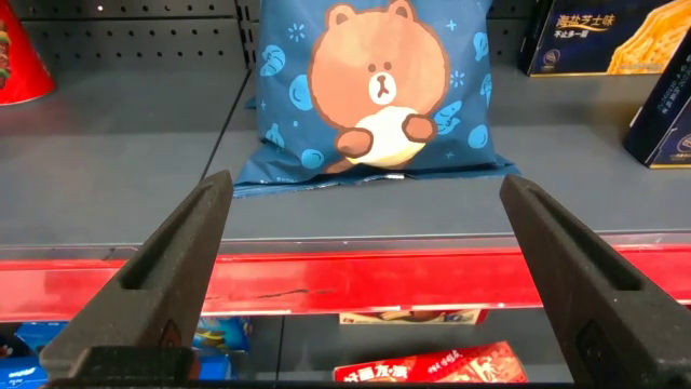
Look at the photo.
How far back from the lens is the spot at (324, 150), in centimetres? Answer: 23.7 centimetres.
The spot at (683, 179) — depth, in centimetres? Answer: 27.5 centimetres.
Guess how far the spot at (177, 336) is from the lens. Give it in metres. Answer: 0.081 metres.
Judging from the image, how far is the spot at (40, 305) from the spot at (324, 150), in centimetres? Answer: 21.3 centimetres.
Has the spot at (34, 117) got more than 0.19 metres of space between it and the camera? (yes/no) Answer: Yes.
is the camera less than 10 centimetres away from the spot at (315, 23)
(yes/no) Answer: No.
